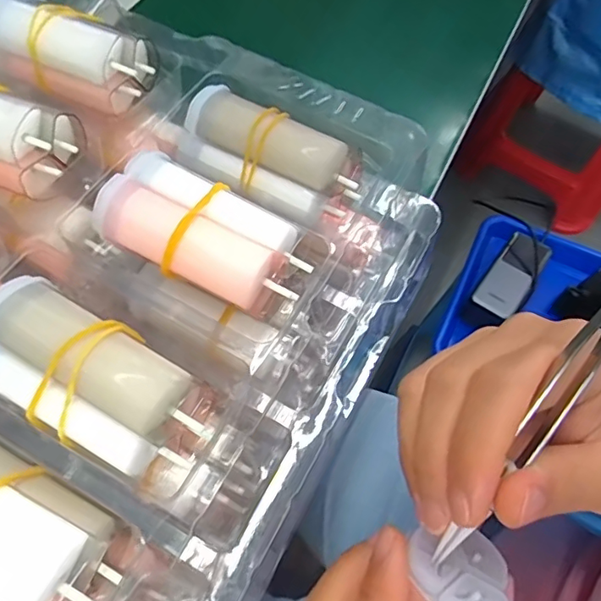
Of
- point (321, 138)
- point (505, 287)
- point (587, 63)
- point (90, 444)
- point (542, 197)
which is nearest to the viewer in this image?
point (90, 444)

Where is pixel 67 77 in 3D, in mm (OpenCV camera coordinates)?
(-95, -91, 217)

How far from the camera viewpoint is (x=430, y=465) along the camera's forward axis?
169mm

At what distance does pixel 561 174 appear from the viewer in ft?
3.990

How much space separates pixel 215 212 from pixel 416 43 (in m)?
0.690

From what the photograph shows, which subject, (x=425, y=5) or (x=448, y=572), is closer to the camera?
(x=448, y=572)

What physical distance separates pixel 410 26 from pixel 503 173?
0.619 meters

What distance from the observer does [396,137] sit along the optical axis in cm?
20.8

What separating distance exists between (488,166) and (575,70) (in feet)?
0.833

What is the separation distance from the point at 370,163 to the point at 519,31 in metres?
1.016

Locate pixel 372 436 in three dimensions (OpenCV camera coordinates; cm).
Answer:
(6.7, 12.6, 49.5)

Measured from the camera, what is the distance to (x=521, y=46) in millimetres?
1064

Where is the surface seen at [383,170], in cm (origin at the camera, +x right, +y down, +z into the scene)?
(3.4, -5.3, 21.6)

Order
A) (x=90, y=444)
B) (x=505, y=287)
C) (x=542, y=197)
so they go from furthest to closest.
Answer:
(x=542, y=197) → (x=505, y=287) → (x=90, y=444)

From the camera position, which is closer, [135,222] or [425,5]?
[135,222]

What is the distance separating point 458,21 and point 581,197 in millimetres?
761

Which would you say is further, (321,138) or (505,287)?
(505,287)

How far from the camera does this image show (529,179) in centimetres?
125.4

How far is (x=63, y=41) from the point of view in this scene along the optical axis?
0.210 m

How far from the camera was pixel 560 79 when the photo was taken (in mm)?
1083

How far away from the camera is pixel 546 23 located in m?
1.026

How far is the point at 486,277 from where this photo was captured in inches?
24.51

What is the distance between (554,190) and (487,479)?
1.261 m
